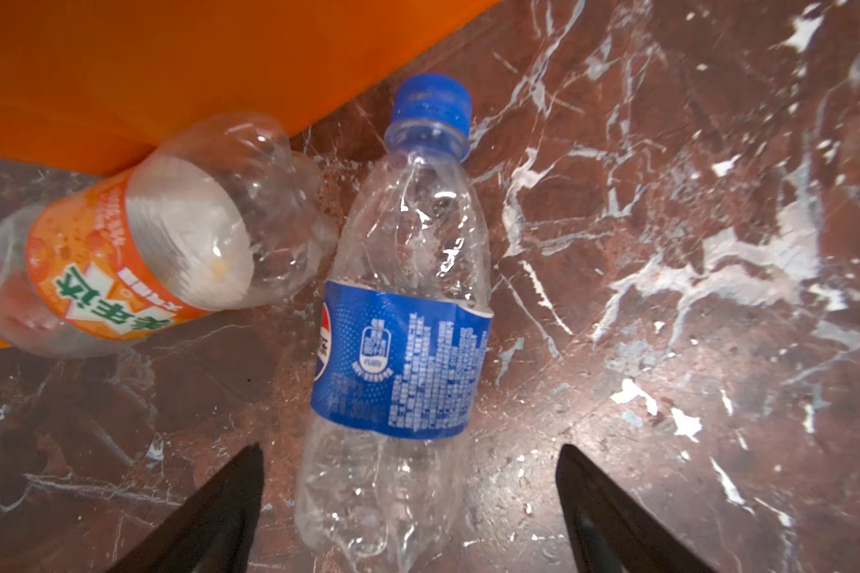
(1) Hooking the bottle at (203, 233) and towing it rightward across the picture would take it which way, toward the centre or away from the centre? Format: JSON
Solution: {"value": "toward the centre"}
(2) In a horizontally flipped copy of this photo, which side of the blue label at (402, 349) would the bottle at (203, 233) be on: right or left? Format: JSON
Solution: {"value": "right"}
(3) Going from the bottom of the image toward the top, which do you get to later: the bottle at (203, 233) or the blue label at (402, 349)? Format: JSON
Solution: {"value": "the bottle"}
